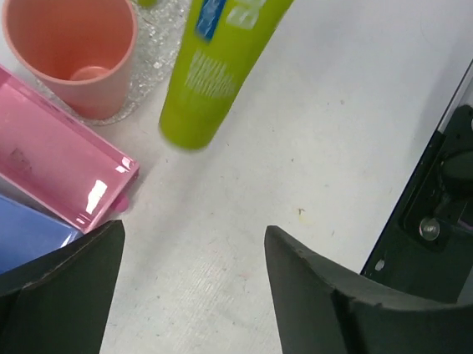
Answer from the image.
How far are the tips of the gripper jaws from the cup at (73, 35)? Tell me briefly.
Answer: Estimated at 9.5 inches.
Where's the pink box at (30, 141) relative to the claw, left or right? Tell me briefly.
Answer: The pink box at (30, 141)? left.
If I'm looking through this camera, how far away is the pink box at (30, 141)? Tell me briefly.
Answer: Estimated at 13.0 inches.
